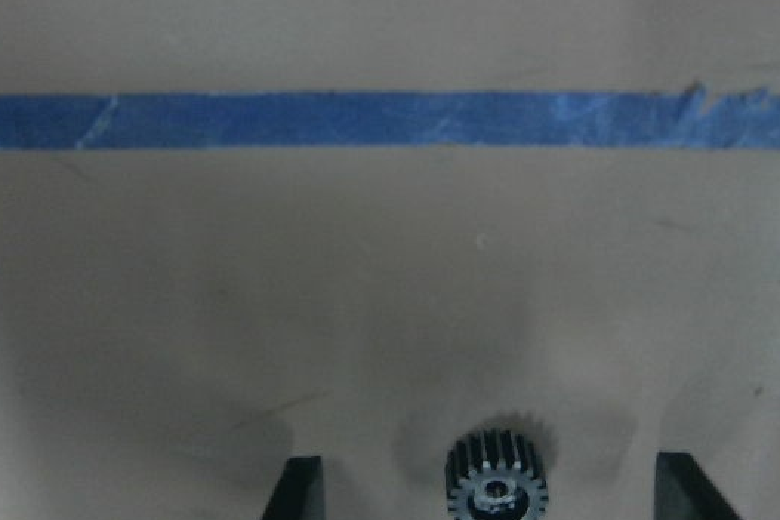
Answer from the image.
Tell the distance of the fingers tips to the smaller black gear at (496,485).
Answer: 0.4 inches
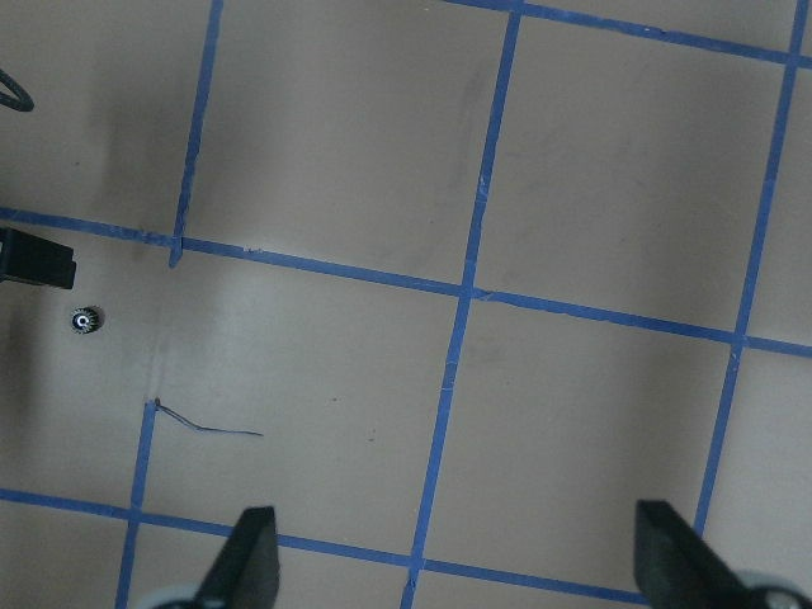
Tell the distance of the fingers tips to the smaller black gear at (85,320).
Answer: 17.2 inches
